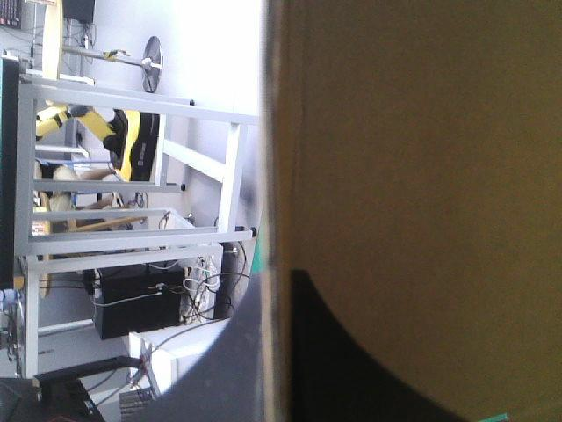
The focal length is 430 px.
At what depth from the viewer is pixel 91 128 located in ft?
12.329

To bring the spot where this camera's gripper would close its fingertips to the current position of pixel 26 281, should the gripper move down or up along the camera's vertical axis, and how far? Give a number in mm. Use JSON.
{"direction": "down", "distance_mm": 376}

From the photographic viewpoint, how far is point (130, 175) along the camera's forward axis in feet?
12.068

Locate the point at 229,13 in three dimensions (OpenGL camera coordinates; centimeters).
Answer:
(-28.6, 104.4, -259.3)

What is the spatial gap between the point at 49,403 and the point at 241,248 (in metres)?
1.094

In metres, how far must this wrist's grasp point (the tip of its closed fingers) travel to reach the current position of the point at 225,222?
2.142

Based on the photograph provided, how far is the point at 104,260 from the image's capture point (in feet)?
6.678

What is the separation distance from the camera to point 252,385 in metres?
0.067

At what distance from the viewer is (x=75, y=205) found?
4793 mm

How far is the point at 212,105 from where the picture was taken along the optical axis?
2817 mm

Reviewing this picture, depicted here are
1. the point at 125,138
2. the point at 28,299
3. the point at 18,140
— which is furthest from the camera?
the point at 125,138

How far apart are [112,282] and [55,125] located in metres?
1.546

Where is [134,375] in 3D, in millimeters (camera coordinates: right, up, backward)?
(-629, -822, -1930)

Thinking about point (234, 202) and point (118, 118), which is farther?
point (118, 118)

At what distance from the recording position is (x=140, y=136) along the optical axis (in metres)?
3.559

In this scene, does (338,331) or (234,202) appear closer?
(338,331)

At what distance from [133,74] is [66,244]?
2.676 metres

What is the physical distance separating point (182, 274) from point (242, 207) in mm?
531

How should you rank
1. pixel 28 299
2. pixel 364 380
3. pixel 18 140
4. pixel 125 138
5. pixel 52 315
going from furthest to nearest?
pixel 125 138 > pixel 52 315 > pixel 28 299 > pixel 18 140 > pixel 364 380

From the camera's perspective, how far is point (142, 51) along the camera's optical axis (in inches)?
156.04

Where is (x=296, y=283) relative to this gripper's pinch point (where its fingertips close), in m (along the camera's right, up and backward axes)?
(0.003, 0.008, 0.013)

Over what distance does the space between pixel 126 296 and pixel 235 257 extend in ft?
2.095

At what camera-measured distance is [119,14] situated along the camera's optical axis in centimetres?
454.5

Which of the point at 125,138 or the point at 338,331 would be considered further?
the point at 125,138

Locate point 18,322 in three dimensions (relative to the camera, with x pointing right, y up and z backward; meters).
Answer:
(-1.281, -0.658, -2.173)

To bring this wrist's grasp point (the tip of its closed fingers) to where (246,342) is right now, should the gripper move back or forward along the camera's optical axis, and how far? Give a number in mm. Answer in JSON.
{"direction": "back", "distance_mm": 39}

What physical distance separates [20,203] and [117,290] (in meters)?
0.881
